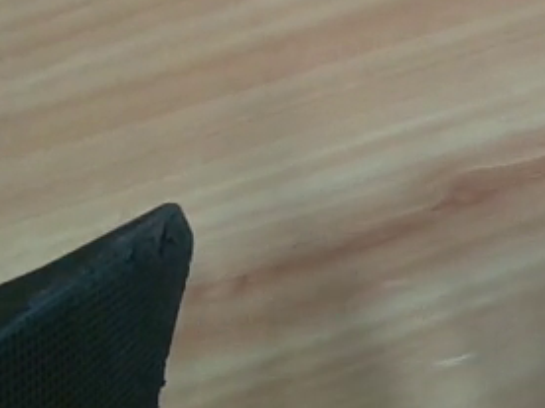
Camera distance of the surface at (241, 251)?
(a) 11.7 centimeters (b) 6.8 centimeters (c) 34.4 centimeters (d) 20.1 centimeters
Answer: (d) 20.1 centimeters
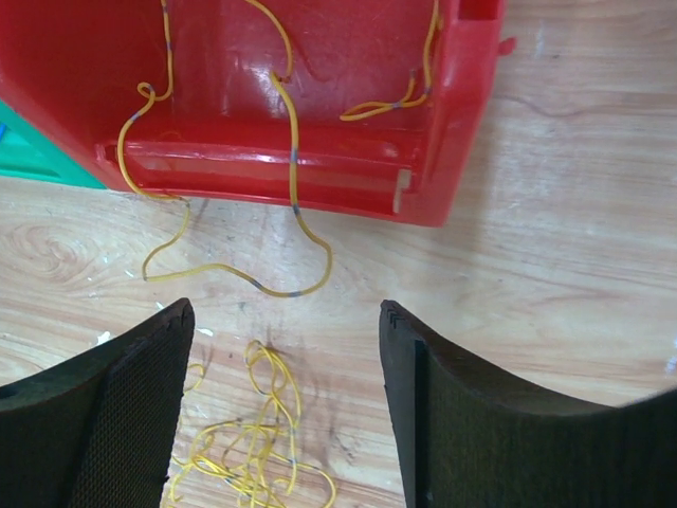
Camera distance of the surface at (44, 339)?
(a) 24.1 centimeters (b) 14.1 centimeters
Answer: (a) 24.1 centimeters
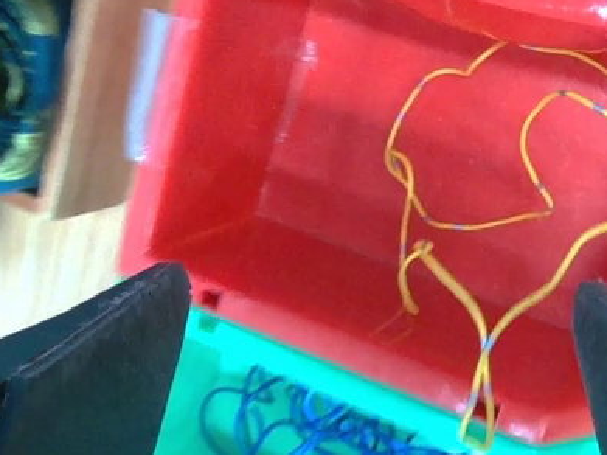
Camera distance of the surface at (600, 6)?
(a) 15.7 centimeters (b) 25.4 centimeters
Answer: (a) 15.7 centimeters
